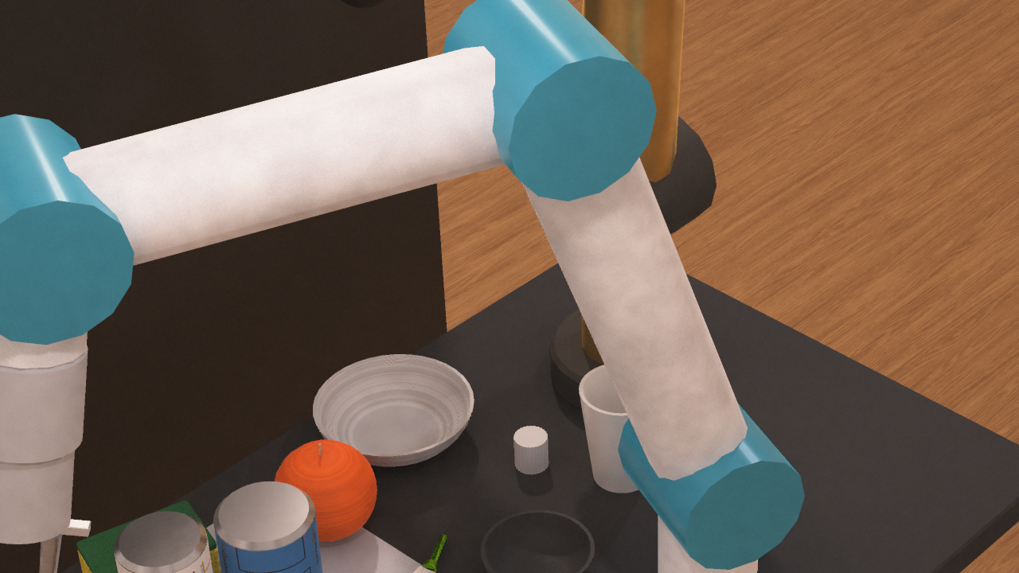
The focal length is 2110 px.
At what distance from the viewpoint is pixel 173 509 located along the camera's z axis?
1.657 metres

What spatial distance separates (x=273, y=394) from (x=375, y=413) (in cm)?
37.2

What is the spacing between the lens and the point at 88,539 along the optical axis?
1.632 metres

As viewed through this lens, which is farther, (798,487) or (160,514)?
(160,514)

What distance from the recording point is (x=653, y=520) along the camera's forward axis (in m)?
1.679

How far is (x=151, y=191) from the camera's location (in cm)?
115.3

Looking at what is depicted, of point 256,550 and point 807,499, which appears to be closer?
point 256,550

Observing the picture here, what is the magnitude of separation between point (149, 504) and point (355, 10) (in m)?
0.524

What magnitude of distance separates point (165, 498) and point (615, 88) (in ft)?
3.447

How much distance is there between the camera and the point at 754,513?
4.633 ft

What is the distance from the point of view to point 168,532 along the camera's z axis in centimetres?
150.6

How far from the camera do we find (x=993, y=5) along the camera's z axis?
3779 mm

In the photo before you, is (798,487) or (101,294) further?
(798,487)

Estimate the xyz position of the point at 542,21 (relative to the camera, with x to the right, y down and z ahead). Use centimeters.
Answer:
(1.9, -14.9, 118.9)

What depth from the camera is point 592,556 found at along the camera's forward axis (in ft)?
5.277

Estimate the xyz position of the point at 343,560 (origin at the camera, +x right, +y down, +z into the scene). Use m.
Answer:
(-0.130, 0.214, 1.653)

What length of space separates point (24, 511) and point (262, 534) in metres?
0.327
